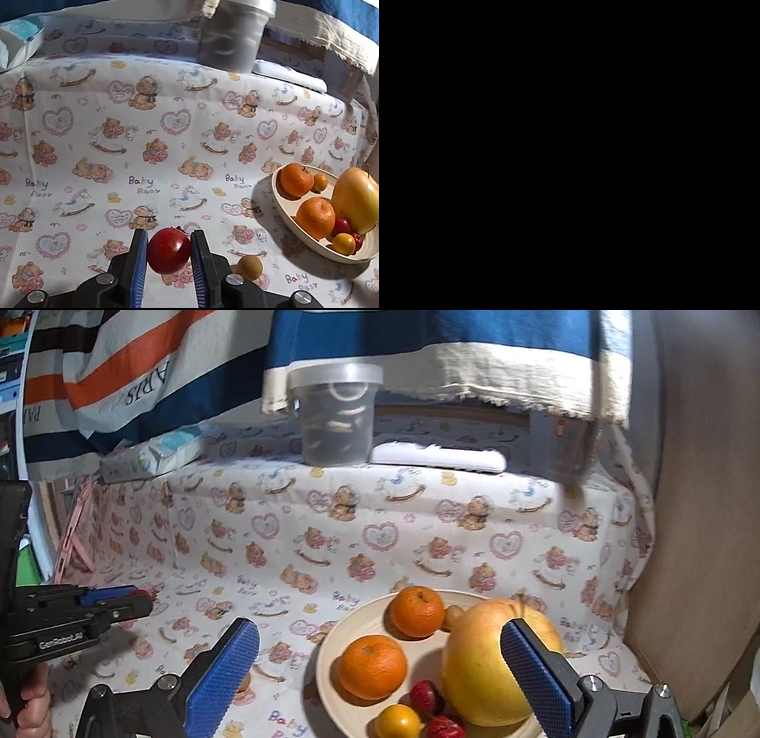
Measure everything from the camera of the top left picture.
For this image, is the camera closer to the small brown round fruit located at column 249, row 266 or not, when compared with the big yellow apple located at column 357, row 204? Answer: Yes.
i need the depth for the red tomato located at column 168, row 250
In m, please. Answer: 0.108 m.
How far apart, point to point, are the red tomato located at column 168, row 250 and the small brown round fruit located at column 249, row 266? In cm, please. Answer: 10.4 cm.
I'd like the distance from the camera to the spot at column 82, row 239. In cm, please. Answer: 18.8 cm.
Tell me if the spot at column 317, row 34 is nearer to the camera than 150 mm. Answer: No.
